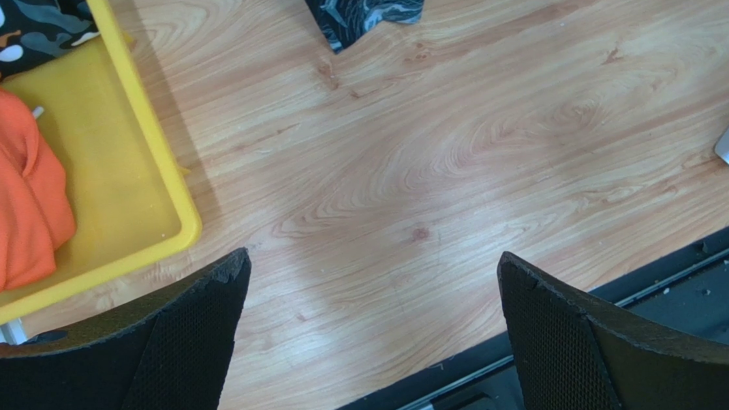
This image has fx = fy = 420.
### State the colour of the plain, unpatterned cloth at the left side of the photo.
The plain cloth at the left is orange-red.

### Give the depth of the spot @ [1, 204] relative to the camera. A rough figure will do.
31 cm

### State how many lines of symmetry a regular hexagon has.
A regular hexagon has six lines of symmetry.

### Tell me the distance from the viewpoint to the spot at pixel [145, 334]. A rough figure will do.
8 cm

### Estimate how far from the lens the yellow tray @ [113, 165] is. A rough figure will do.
37 cm

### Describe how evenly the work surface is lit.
The surface is lit fairly evenly, with only soft shadows such as the one beside the container.

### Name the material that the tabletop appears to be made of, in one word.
Wood

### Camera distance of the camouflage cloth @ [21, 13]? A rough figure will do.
32 cm

